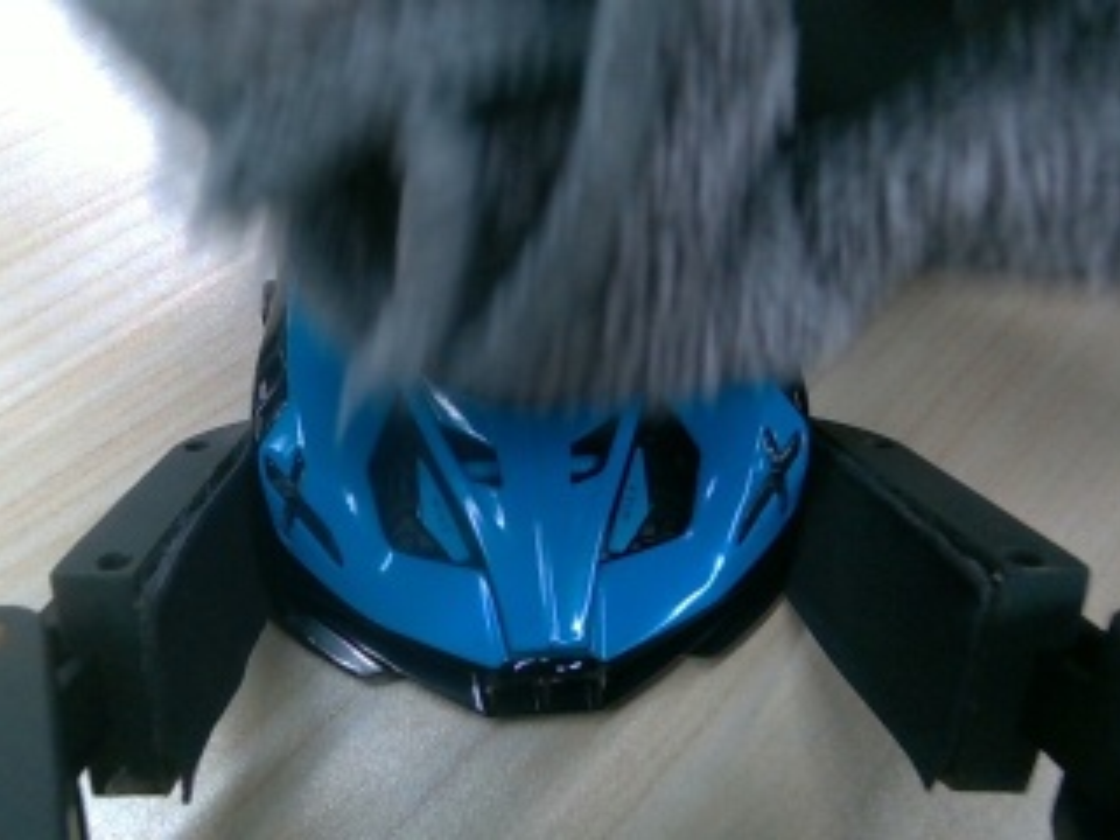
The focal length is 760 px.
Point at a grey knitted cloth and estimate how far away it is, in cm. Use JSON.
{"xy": [572, 204], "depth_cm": 4.4}
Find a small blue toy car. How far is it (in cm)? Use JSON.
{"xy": [512, 551], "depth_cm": 7.8}
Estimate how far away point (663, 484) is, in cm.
8.1
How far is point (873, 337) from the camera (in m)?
0.126
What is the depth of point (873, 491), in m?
0.075
